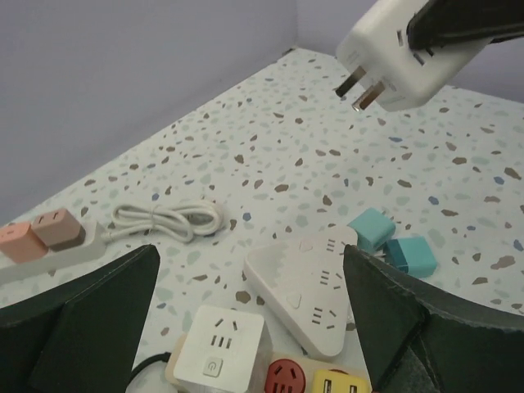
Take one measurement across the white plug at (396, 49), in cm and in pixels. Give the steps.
True span: about 5.5 cm
Opposite edges: (363, 16), (438, 91)
Span in the image = sqrt((438 - 363)^2 + (91 - 16)^2) = 106 px
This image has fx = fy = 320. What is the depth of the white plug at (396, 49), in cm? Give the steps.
Depth = focal length * true span / span in the image = 320 * 5.5 / 106 = 16.6 cm
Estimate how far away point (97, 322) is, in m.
0.09
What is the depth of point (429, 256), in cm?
34.3
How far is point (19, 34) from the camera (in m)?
0.43
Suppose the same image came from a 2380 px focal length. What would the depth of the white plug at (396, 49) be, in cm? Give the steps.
Depth = focal length * true span / span in the image = 2380 * 5.5 / 106 = 123.5 cm
